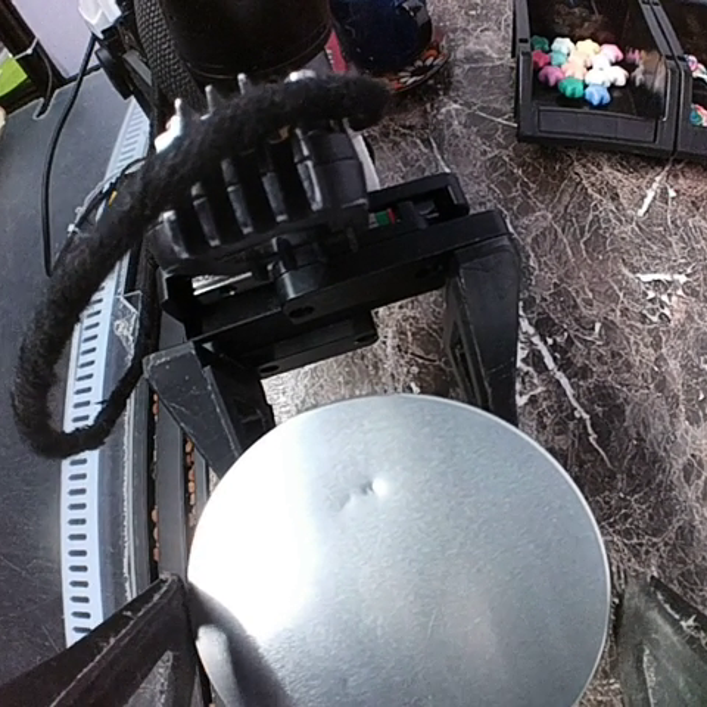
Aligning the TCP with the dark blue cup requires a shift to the left.
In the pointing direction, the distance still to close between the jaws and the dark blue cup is 39 cm.
